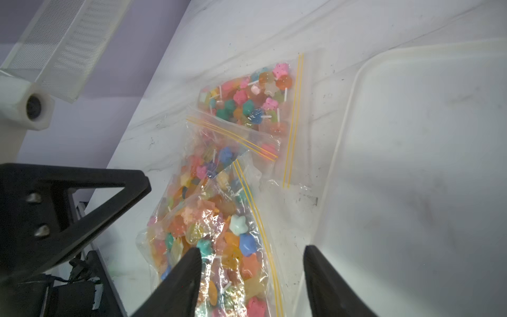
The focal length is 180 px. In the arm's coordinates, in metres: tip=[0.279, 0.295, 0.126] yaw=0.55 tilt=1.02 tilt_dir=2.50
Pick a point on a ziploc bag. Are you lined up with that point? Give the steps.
Ziploc bag: at (215, 222)
Where the gripper would land if lowered straight down: (304, 252)
Offset right in the picture ≈ -0.102 m
Offset up in the picture ≈ 0.029 m
Picture right, in the arm's axes = (cos(yaw), sin(yaw)) = (cos(0.55), sin(0.55)) = (0.853, 0.523)
Picture up, in the arm's axes = (-sin(yaw), cos(yaw)) = (-0.523, 0.853)
Move = offset right × picture right + offset up × picture up = -0.102 × (0.853, 0.523) + 0.029 × (-0.523, 0.853) = (-0.102, -0.029) m
Target = tip + move = (0.279, 0.295) + (-0.102, -0.029) = (0.177, 0.266) m
Distance to move = √((-0.102)² + (-0.029)²) = 0.106 m
Lined up (within 0.02 m)? 0.106 ≥ 0.02, so no
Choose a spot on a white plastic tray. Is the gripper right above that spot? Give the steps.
White plastic tray: at (411, 236)
Where the gripper would land if lowered straight down: (304, 252)
Offset right in the picture ≈ 0.086 m
Offset up in the picture ≈ 0.013 m
Picture right, in the arm's axes = (cos(yaw), sin(yaw)) = (cos(0.55), sin(0.55)) = (0.853, 0.523)
Picture up, in the arm's axes = (-sin(yaw), cos(yaw)) = (-0.523, 0.853)
Move = offset right × picture right + offset up × picture up = 0.086 × (0.853, 0.523) + 0.013 × (-0.523, 0.853) = (0.067, 0.056) m
Target = tip + move = (0.279, 0.295) + (0.067, 0.056) = (0.346, 0.351) m
Distance to move = √(0.067² + 0.056²) = 0.087 m
Lined up (within 0.02 m)? 0.087 ≥ 0.02, so no
